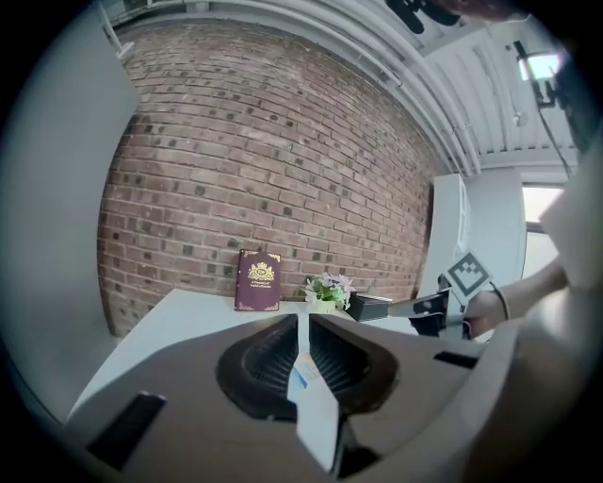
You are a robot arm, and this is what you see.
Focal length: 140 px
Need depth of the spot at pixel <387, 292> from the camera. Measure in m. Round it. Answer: Around 0.95 metres.
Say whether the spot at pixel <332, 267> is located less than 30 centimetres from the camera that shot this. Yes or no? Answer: No.
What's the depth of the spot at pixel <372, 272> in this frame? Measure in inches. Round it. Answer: Its depth is about 34 inches.
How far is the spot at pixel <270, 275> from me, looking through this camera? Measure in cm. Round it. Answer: The depth is 53 centimetres.
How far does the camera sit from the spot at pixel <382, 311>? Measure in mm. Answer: Looks like 589 millimetres.
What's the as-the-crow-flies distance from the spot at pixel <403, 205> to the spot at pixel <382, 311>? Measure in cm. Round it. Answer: Just about 80 centimetres.
